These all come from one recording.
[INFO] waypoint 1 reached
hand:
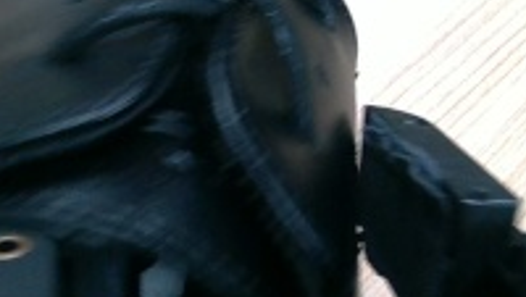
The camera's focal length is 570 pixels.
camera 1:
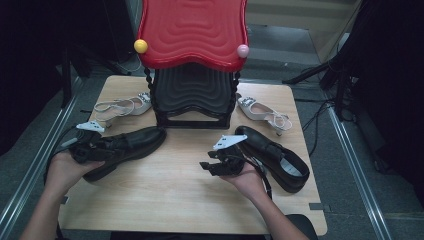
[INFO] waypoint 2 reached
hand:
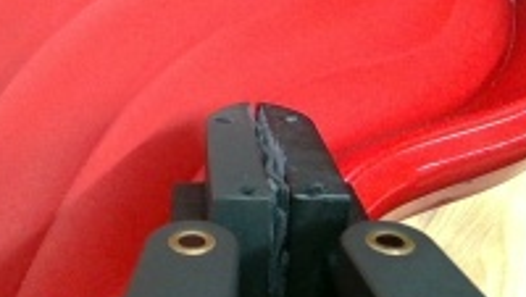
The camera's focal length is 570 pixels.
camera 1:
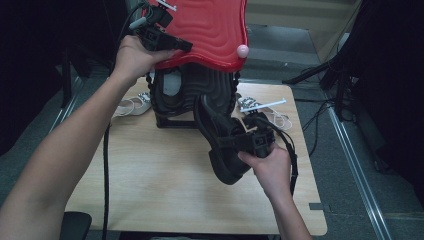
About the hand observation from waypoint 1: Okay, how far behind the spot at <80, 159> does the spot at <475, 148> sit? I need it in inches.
5.4 inches

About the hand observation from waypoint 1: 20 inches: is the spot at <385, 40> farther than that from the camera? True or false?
false

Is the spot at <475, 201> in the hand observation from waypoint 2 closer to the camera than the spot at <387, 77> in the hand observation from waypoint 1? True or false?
false

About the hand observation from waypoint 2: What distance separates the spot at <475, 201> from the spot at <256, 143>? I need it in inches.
19.0 inches

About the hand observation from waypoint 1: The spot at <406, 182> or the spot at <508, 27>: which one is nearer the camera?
the spot at <406, 182>

